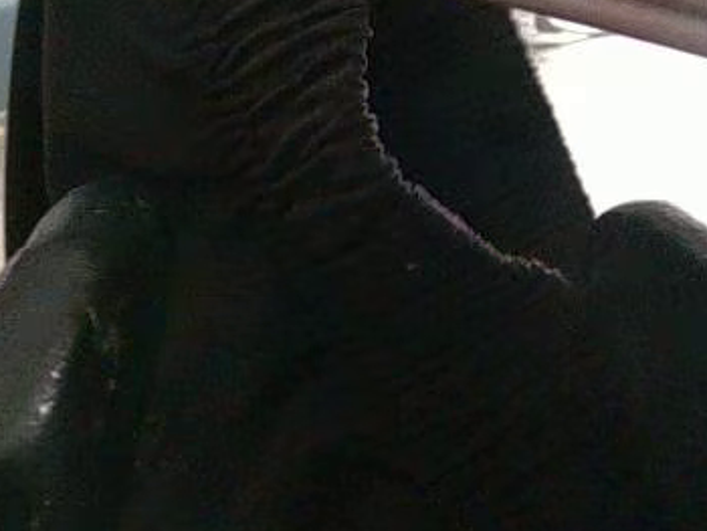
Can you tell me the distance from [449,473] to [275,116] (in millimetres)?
46

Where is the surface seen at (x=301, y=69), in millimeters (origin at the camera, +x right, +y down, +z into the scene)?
(-6, -22, 90)

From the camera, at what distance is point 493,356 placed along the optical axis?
95mm

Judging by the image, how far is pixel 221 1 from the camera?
0.092 m

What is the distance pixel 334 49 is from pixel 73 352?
1.71 inches

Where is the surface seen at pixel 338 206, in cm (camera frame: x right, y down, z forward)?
(-0.2, -0.7, 9.2)

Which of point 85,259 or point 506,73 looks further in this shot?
point 506,73

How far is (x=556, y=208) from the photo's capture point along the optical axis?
0.384ft

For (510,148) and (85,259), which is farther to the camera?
(510,148)

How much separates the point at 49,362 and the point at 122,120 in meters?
0.046

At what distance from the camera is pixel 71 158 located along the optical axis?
10.6 cm

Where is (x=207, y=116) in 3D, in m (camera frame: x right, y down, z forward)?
(-0.017, -0.018, 0.095)

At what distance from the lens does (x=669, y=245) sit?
87 mm

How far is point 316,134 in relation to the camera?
91mm

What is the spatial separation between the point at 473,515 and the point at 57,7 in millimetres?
81

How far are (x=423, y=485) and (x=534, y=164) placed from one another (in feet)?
0.154

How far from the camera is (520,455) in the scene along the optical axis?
97 mm

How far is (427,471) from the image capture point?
0.100 m

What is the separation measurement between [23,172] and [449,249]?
6.7cm

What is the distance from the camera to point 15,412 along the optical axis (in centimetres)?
5.9
